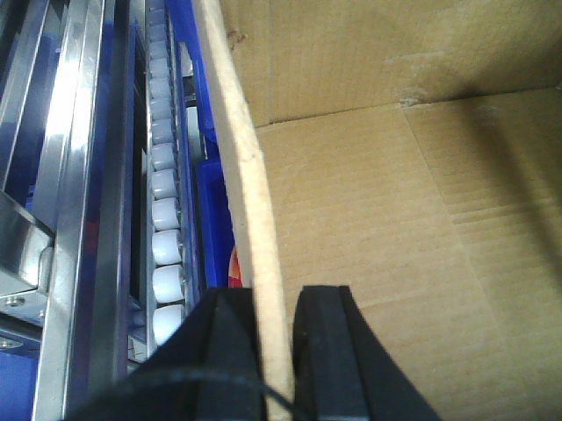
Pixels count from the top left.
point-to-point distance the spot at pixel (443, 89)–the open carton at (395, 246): 0.15 metres.
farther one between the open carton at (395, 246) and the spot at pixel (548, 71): The spot at pixel (548, 71).
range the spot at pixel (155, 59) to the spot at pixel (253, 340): 0.54 metres.
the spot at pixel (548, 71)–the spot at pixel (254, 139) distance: 0.35 metres.
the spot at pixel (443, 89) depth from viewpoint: 0.36 metres.
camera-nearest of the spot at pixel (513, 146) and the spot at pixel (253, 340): The spot at pixel (253, 340).
